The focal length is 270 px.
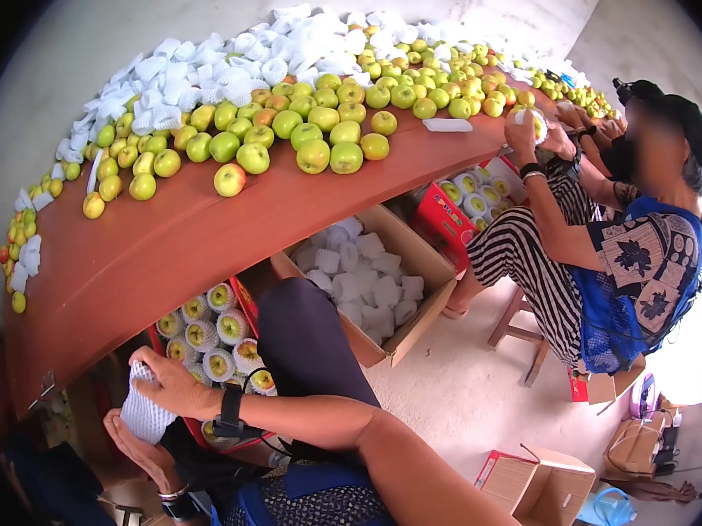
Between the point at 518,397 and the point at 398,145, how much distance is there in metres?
0.945

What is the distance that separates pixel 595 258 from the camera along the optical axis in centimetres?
34.6

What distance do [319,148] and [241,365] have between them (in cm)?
48.3

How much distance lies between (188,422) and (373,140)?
72.1 centimetres

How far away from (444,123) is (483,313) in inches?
25.26

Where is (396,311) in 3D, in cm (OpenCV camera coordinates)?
(13.2, 14.1, 77.8)

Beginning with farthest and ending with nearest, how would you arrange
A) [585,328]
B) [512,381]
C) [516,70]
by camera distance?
1. [516,70]
2. [512,381]
3. [585,328]

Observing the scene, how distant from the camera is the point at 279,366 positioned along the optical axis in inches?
14.06

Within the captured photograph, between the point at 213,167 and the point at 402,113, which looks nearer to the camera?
the point at 213,167

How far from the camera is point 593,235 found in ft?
1.118

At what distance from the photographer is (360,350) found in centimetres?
59.7

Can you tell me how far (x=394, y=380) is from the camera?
0.767 metres

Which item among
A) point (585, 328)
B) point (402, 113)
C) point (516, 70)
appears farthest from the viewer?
point (516, 70)

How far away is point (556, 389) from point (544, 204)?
2.799 ft

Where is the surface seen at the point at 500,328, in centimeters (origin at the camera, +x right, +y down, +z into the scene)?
(52.8, 23.3, 83.5)

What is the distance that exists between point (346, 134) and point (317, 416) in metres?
0.495

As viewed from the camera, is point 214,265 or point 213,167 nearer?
point 214,265

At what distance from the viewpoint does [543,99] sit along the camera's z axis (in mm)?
950

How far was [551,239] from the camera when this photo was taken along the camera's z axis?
0.434 m

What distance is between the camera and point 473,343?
0.819 metres

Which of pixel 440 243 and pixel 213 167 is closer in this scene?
pixel 213 167

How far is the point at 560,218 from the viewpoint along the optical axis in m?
0.410

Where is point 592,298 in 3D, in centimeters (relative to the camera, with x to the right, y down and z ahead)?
(52.7, 7.2, 40.9)
